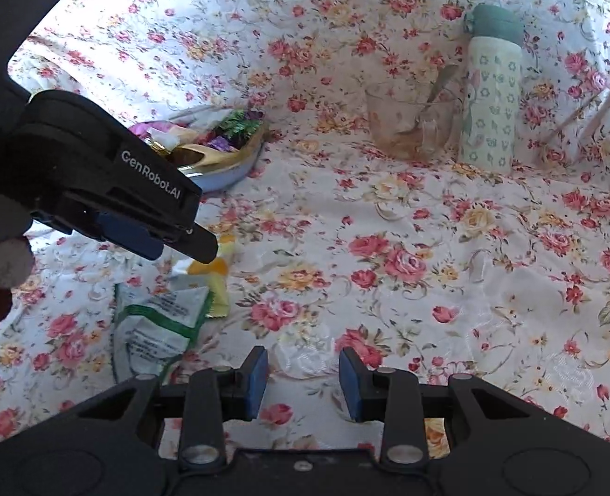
more remote of pixel (460, 86) and pixel (360, 270) = pixel (460, 86)
depth at pixel (406, 380) = 85 millimeters
nearer the camera, pixel (207, 379) or pixel (388, 22) = pixel (207, 379)
range to pixel (246, 216) = 293 millimeters
pixel (409, 172) distance from viewpoint = 325 millimeters
straight-line distance pixel (207, 379) to pixel (460, 86) = 437 millimeters
